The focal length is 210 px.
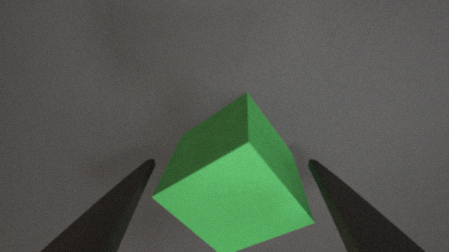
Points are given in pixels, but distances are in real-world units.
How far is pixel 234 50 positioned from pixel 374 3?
0.058 m

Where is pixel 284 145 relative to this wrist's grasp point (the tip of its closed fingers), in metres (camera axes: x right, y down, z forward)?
(0.030, -0.007, 0.013)

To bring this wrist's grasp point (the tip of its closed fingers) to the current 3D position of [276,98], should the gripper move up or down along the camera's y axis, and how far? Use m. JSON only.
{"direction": "up", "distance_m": 0.032}

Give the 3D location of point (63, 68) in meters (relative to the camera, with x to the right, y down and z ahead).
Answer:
(-0.082, -0.030, 0.110)

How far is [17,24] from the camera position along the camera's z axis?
0.101m

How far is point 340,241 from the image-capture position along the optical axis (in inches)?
6.26

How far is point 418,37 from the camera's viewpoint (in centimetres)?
9.0

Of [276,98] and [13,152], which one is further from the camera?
[13,152]

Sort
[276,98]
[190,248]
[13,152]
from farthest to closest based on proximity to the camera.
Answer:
[190,248] → [13,152] → [276,98]

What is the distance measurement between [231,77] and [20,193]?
18.3 cm

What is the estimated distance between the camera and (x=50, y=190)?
157 millimetres

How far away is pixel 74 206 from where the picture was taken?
16.4cm

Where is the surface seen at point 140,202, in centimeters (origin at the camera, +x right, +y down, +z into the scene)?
(-6.1, 5.6, 15.5)

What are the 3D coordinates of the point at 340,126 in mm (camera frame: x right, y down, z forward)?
(61, 1, 113)

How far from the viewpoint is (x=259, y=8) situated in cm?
9.0

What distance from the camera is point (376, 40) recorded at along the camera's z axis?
92 mm

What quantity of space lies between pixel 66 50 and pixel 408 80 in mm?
164

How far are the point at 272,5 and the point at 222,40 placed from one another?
0.025 meters

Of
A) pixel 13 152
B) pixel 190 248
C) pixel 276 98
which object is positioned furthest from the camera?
pixel 190 248

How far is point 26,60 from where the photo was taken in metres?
0.109

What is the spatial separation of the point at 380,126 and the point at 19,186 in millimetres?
240

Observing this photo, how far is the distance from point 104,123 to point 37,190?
9.1cm

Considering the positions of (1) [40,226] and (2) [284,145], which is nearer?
(2) [284,145]

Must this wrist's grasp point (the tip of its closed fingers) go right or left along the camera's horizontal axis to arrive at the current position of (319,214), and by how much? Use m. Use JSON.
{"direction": "right", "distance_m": 0.062}

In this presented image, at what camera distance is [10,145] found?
0.138m

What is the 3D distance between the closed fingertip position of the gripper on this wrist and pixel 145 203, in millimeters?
88
